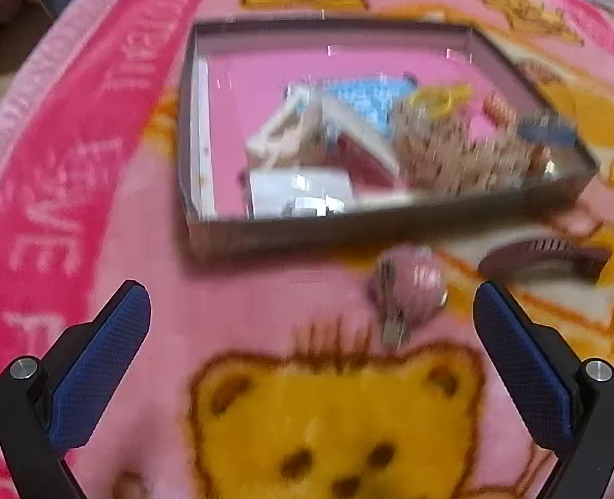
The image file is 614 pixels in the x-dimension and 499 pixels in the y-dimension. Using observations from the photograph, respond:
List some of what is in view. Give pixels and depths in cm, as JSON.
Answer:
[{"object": "shallow dark box", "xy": [378, 224], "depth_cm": 22.5}, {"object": "pink teddy-bear blanket", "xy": [336, 444], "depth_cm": 17.5}, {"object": "maroon hair clip", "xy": [543, 259], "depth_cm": 22.5}]

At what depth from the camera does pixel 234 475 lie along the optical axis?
16.3 cm

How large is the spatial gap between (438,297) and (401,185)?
0.096m

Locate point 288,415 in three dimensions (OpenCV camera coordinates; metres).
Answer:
(-0.009, 0.080, 0.180)

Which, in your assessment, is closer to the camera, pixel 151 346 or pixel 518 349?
pixel 518 349

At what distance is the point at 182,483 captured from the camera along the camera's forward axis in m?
0.158

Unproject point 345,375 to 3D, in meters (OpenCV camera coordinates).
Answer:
(0.019, 0.064, 0.195)

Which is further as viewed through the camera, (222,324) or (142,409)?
(222,324)

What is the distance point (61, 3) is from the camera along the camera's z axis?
0.312m

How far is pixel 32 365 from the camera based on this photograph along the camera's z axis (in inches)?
2.74

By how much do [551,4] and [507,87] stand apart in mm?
451

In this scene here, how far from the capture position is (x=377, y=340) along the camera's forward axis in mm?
208

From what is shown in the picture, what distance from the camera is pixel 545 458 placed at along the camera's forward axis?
0.170 metres

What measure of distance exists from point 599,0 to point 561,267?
919 mm

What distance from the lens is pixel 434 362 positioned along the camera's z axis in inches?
7.98

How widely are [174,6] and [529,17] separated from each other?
54.0 cm

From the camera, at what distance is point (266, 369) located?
0.631ft

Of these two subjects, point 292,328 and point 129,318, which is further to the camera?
point 292,328
